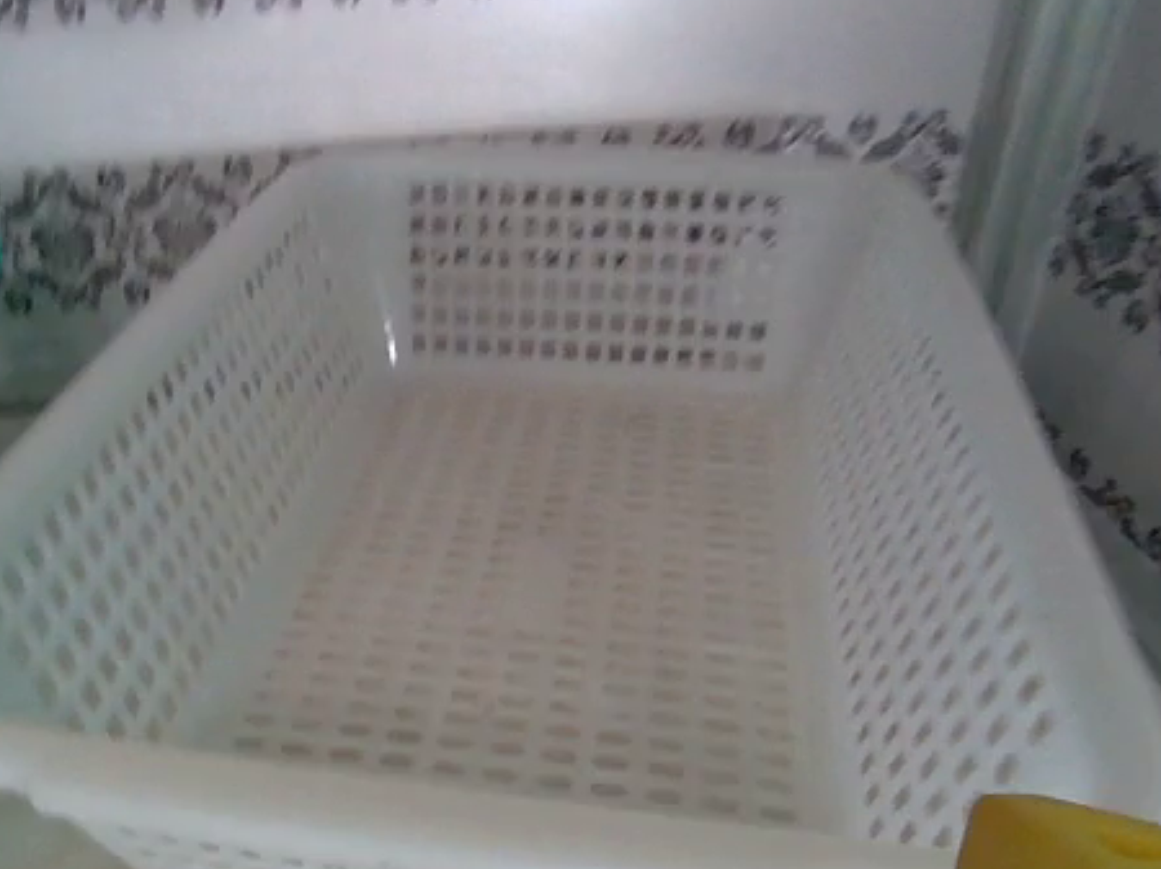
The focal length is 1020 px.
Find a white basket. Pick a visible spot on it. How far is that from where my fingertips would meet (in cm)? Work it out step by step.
Where the fingertips would meet: pixel (464, 848), depth: about 9.3 cm
White basket: pixel (483, 829), depth: about 17.3 cm
Forward = object depth - fingertip depth = 17.3 - 9.3 = 8.0 cm
Right of the fingertips: about 0.4 cm
Down from the fingertips: about 2.7 cm
Total distance = sqrt(forward^2 + right^2 + down^2) = sqrt(8.0^2 + 0.4^2 + 2.7^2) = 8.5 cm
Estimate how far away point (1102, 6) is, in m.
0.422
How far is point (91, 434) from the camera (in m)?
0.288
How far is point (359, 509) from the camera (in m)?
0.407
